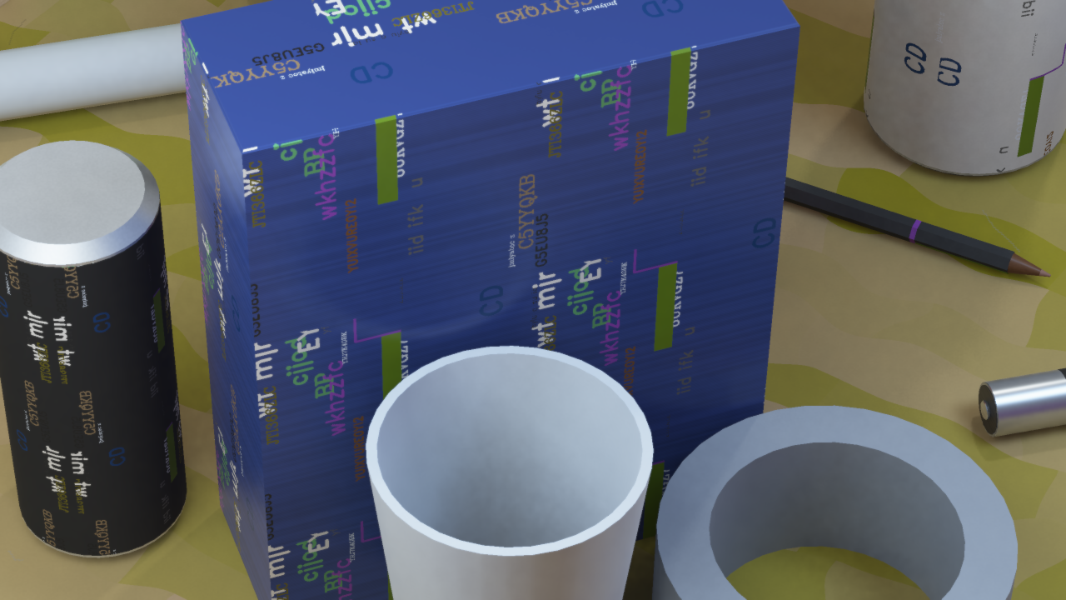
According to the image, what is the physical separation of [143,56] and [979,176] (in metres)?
0.30

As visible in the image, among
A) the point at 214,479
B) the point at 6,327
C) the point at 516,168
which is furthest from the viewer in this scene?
the point at 214,479

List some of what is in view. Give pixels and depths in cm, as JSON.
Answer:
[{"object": "box", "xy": [472, 230], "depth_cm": 86.2}, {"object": "pencil", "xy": [909, 229], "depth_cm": 107.9}]

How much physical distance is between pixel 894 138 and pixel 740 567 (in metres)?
0.20

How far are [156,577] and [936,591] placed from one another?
243 millimetres

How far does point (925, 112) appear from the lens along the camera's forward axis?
1091 mm

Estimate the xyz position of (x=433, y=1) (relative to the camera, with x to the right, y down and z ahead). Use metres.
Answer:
(-0.028, -0.083, 0.859)

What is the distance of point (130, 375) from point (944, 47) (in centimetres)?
31.9

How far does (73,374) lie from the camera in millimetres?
912

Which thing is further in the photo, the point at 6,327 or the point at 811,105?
the point at 811,105

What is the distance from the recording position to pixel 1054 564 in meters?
0.98

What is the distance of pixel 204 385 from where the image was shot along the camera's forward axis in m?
1.03

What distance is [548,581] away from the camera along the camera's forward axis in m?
0.84

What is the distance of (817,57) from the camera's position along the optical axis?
1.16m

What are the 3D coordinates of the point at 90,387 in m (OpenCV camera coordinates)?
(-0.131, 0.026, 0.917)

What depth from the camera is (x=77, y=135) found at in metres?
1.12

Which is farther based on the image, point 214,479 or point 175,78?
point 175,78

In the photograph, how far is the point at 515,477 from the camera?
0.92m
